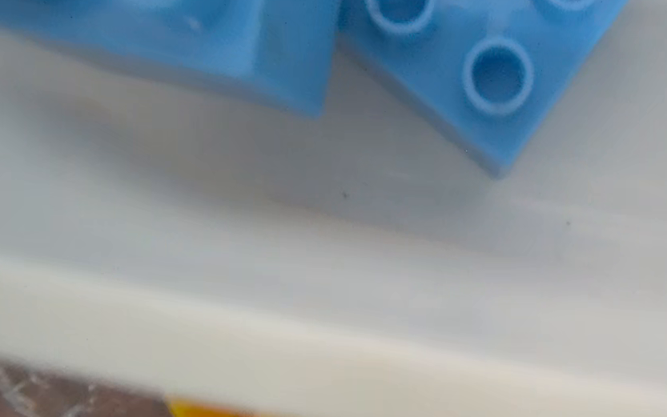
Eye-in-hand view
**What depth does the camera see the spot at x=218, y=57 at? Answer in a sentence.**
It's roughly 5.8 cm from the lens.

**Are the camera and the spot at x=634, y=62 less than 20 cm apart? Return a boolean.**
True

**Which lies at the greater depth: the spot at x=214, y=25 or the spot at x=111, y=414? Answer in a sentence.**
My answer is the spot at x=111, y=414.

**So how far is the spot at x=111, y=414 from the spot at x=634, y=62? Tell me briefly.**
Roughly 11.0 cm.

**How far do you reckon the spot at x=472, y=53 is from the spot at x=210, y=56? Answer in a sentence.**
My estimate is 3.2 cm.

